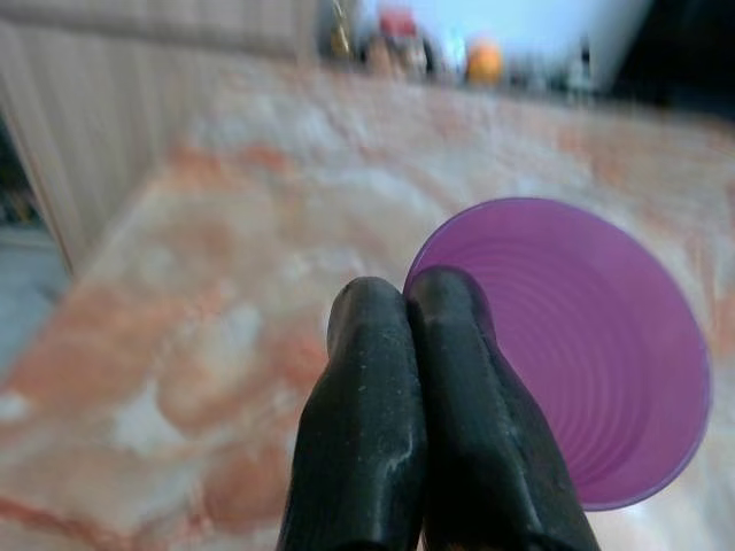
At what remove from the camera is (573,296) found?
0.459 feet

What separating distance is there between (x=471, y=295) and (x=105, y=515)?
20.0 cm

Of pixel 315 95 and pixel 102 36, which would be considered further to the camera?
pixel 102 36

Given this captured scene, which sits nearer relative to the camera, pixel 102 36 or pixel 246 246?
pixel 246 246

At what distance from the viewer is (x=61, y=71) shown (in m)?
0.854

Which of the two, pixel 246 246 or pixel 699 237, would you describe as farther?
pixel 699 237

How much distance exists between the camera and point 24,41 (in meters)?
0.829

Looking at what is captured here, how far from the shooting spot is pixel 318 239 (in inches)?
14.91

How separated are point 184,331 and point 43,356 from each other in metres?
0.074

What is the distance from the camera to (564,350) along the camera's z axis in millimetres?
143

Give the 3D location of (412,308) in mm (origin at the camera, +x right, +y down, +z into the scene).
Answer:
(8, 8, 93)

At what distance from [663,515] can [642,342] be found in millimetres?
167

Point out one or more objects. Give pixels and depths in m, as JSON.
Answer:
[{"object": "counter", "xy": [230, 230], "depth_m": 0.371}]

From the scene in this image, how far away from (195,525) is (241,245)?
8.16 inches

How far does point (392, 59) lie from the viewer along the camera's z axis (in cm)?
120.4

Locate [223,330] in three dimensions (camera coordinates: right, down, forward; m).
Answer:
(-0.093, 0.038, 0.289)

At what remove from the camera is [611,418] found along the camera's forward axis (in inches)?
5.06

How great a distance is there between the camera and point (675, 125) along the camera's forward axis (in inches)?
33.86
